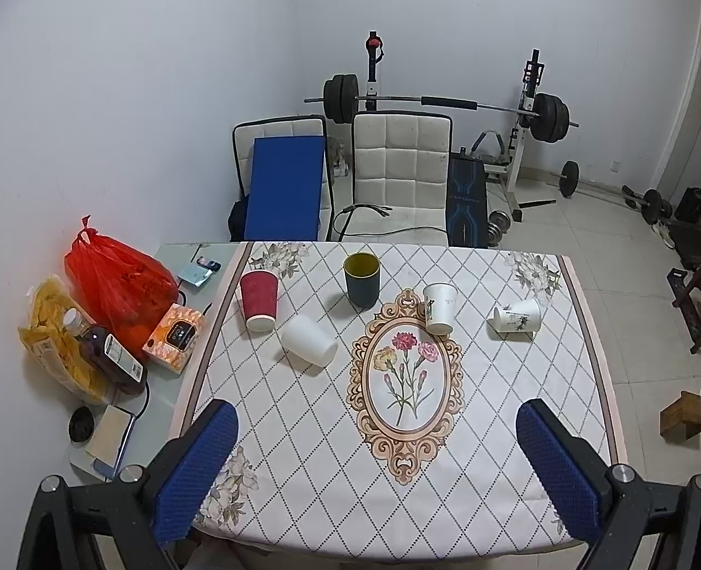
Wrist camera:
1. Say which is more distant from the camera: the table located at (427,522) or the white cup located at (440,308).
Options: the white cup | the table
the white cup
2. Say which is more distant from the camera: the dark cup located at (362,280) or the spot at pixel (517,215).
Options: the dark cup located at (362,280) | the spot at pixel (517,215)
the spot at pixel (517,215)
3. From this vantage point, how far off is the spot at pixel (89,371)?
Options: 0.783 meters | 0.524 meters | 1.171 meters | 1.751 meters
0.524 meters
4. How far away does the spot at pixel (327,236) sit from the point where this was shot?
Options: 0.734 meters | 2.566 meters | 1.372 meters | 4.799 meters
1.372 meters
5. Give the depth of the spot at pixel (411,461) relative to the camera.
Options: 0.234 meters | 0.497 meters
0.497 meters
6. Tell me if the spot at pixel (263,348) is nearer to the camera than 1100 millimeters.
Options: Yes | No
Yes
